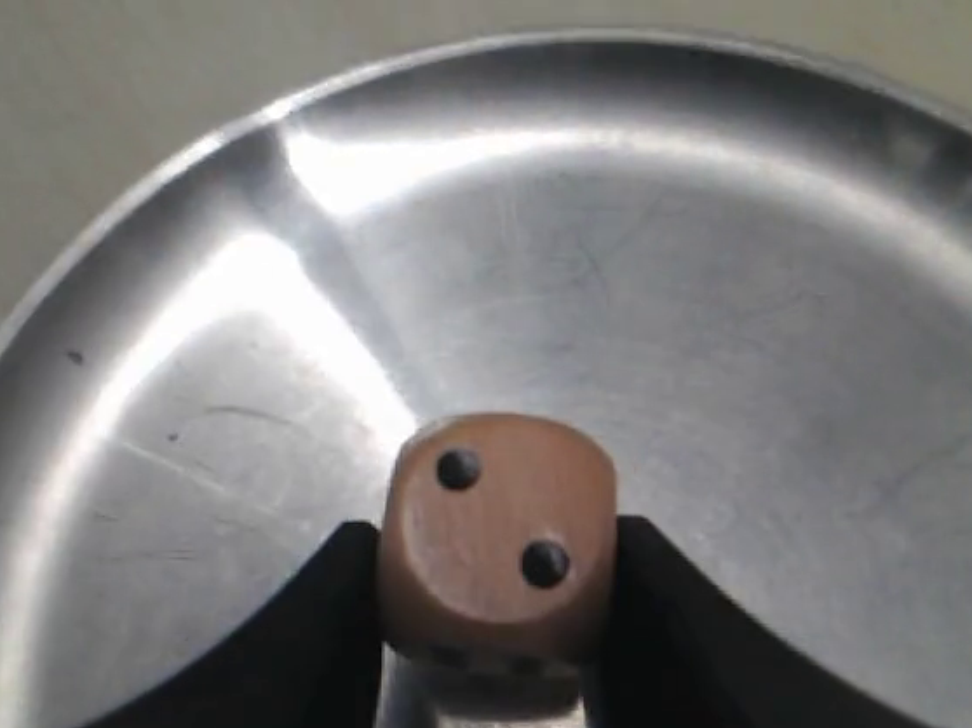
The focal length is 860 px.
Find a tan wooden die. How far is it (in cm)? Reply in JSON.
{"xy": [499, 542], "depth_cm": 10.1}
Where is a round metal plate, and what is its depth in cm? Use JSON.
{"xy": [746, 296], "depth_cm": 16.6}
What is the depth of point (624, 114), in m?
0.179
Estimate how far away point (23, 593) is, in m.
0.150
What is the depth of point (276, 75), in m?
0.211
